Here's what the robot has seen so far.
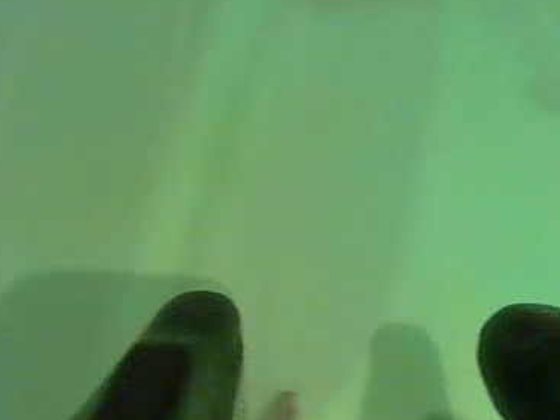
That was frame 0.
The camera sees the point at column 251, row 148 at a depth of 17 centimetres.
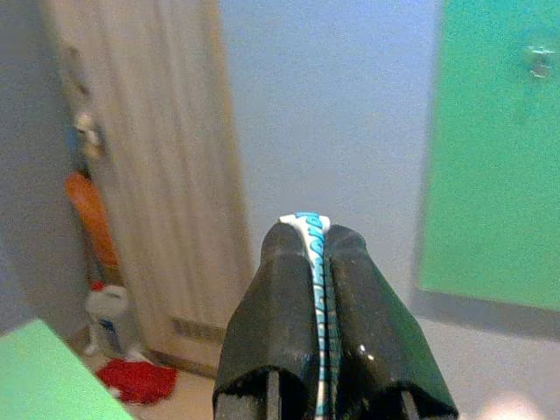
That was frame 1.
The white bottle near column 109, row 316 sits 95 centimetres from the camera.
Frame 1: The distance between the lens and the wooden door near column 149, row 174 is 78 centimetres.
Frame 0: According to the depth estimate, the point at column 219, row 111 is 18 centimetres from the camera.
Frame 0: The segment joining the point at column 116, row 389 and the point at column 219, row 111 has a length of 12 centimetres.
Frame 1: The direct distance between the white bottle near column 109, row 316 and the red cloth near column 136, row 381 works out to 19 centimetres.
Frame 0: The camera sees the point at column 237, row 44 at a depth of 20 centimetres.
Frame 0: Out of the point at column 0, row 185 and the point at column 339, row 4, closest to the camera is the point at column 0, row 185.
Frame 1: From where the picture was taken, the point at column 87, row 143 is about 78 centimetres away.
